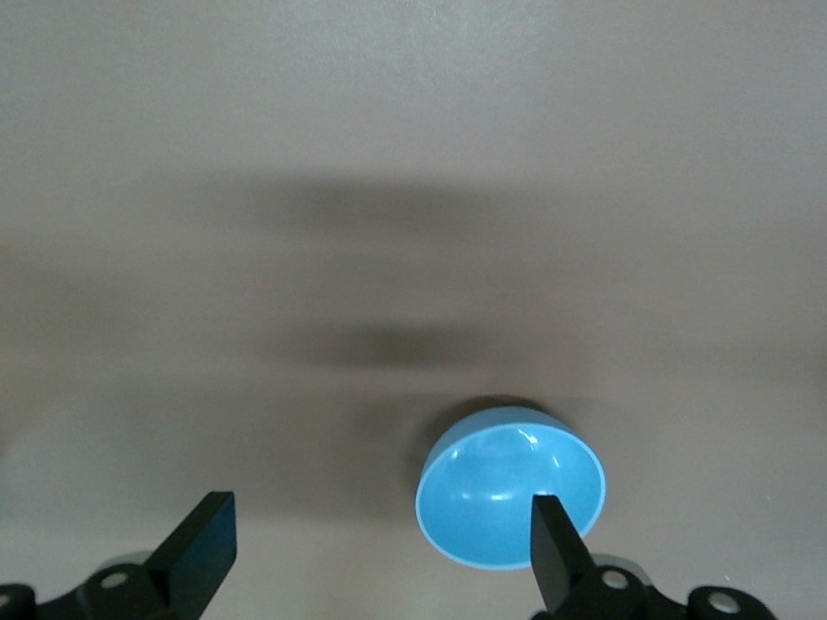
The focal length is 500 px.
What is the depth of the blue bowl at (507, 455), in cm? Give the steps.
Real size ≈ 13.0 cm
Opposite edges: (424, 532), (583, 443)
Size in pixels = √((583 − 424)² + (532 − 443)²) = 182 px
Depth = focal length × real size ÷ size in pixels = 500 × 13.0 ÷ 182 = 35.7 cm
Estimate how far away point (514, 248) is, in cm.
33.4
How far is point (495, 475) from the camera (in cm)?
39.4
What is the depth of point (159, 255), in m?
0.33
